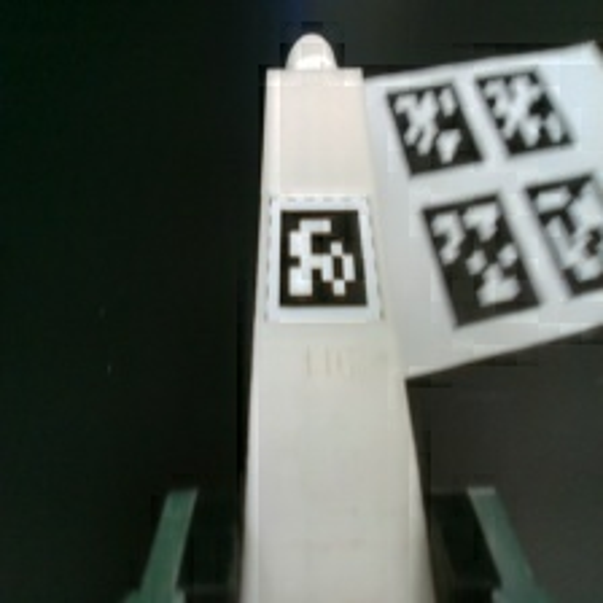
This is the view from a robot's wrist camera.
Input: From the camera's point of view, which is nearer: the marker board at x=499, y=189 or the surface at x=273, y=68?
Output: Going with the marker board at x=499, y=189.
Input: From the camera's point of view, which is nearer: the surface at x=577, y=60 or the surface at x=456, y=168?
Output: Going with the surface at x=456, y=168.
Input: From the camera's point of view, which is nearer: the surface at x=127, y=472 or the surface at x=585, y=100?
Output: Going with the surface at x=127, y=472.
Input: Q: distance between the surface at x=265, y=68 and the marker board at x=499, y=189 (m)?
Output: My estimate is 0.152 metres.
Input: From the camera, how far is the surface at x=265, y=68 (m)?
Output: Maybe 0.284 metres.
